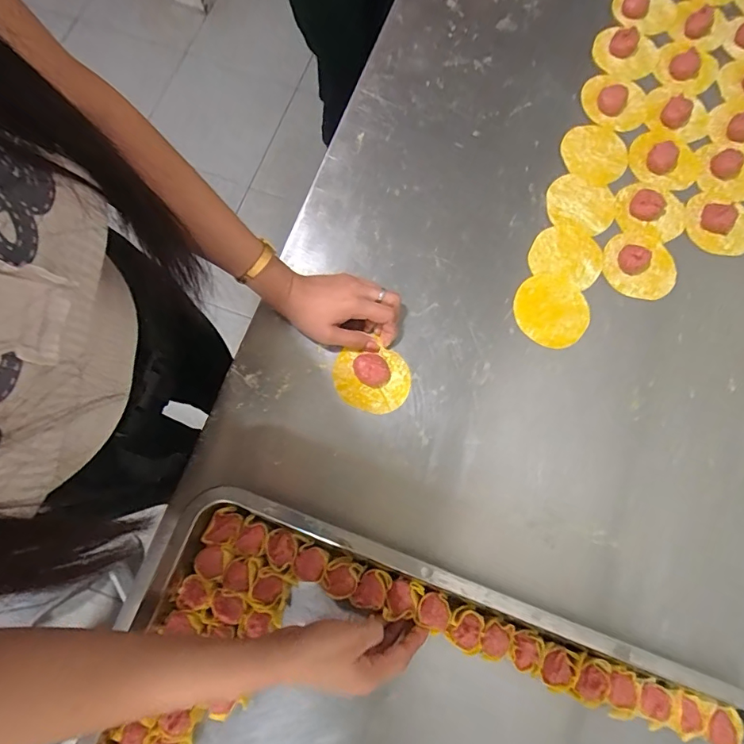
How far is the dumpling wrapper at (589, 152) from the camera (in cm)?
59.2
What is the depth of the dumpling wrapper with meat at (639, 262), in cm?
54.1
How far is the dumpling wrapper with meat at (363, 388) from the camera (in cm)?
49.6
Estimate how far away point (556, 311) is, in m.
0.532
